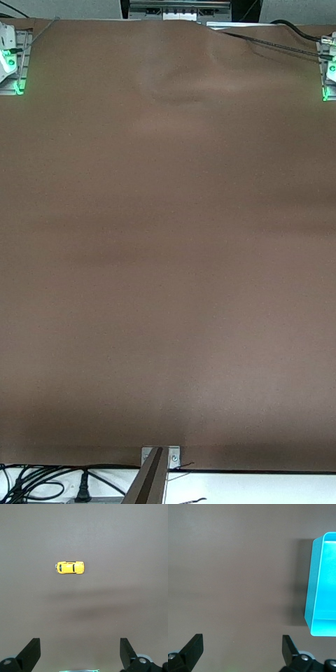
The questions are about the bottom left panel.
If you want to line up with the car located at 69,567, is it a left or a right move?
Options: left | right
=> left
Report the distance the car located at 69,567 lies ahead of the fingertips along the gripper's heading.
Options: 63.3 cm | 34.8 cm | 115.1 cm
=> 34.8 cm
